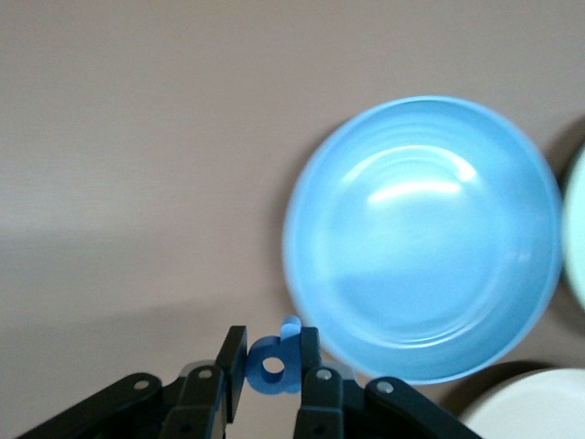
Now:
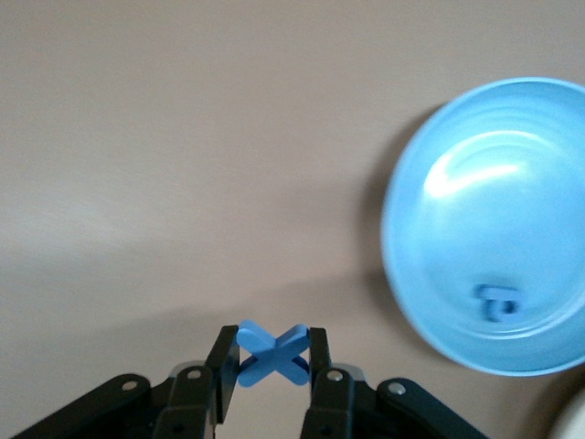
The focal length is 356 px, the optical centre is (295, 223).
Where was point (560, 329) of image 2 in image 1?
[459, 341]
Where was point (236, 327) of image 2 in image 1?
on the gripper
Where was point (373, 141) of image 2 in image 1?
[290, 147]
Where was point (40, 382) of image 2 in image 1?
out of view
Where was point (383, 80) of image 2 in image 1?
[304, 88]
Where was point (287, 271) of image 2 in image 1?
[197, 270]
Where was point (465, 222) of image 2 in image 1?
[376, 233]
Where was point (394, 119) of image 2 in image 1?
[312, 127]
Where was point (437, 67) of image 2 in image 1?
[358, 79]
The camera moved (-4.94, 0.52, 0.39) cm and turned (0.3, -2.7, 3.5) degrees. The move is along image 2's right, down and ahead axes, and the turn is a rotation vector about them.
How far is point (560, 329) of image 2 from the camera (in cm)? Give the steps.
Match in image 1: (459, 341)
Lens distortion: small
Corrected for the turn = (459, 341) rotated by (-0.3, 2.7, -3.5) degrees = (487, 335)
Parallax in x = 487 − 560 = -73 px
Pixels from centre = 487 − 295 = 192 px
Depth = (focal length × move right − pixels from centre × move ahead) / parallax = (356 × (-4.94) − 192 × 0.39) / (-73) = (-1758.64 − 74.88) / (-73) = -1833.52 / (-73) = 25.1 cm
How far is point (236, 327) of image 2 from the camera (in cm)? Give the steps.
Match in image 1: it moves with the camera, so can't triangulate
Estimated depth ≈ 15.7 cm
